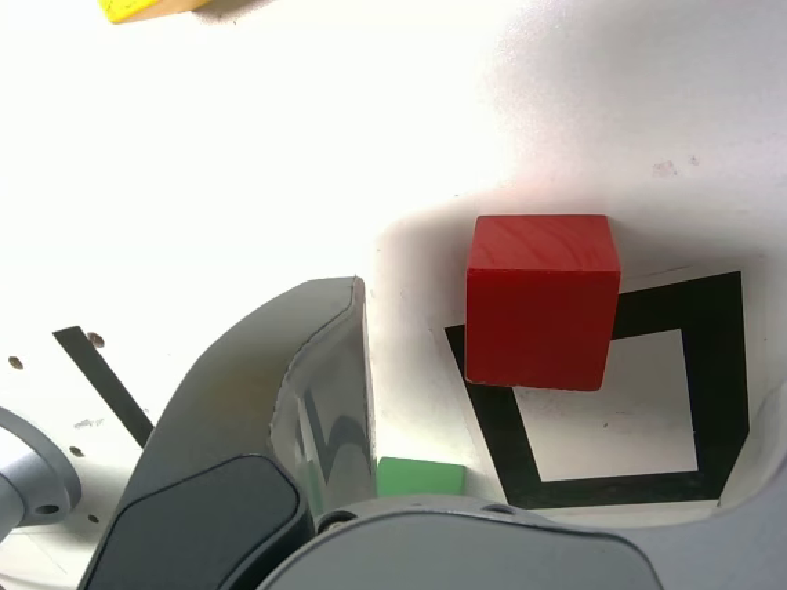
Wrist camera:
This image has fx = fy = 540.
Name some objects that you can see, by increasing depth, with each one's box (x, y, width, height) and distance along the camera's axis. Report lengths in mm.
1. red wooden cube: [465, 216, 155, 175], 148 mm
2. green block: [376, 457, 89, 40], 246 mm

